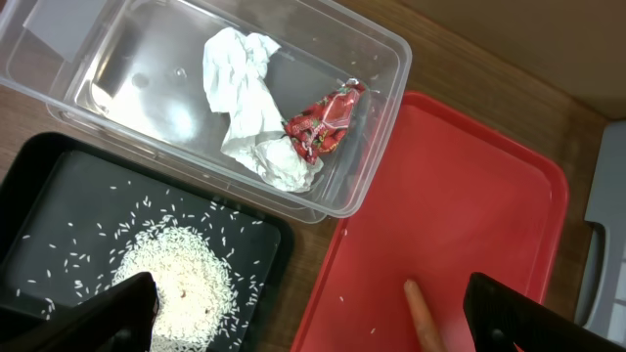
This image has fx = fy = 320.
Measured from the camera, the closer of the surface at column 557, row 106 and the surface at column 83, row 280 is the surface at column 83, row 280.
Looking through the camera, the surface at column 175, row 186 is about 343 mm away.
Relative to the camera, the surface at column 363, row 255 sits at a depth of 382 mm.
